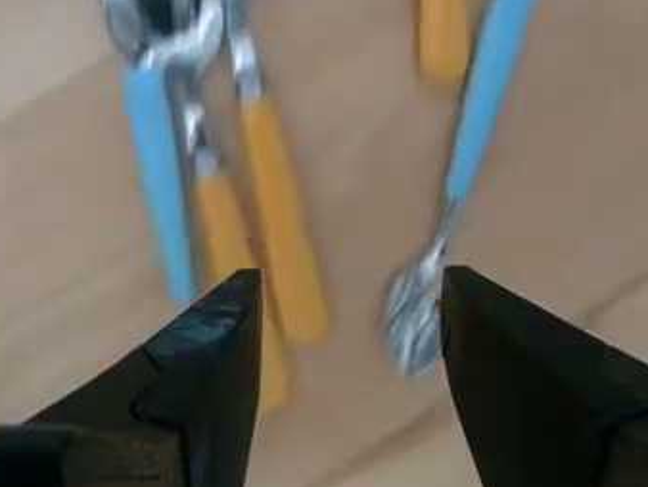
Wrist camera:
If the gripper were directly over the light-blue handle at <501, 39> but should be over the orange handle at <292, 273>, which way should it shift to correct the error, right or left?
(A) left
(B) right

(A) left

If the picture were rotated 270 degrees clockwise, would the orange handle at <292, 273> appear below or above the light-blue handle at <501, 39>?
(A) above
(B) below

(B) below

